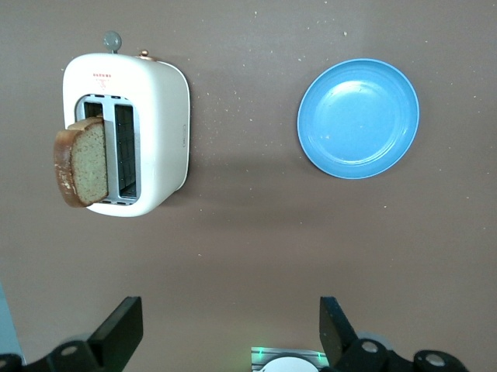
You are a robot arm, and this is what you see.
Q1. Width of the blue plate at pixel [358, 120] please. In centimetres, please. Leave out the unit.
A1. 19.8

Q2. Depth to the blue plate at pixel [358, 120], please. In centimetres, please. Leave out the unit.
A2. 51.5

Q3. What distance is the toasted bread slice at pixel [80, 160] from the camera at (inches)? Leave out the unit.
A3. 14.0

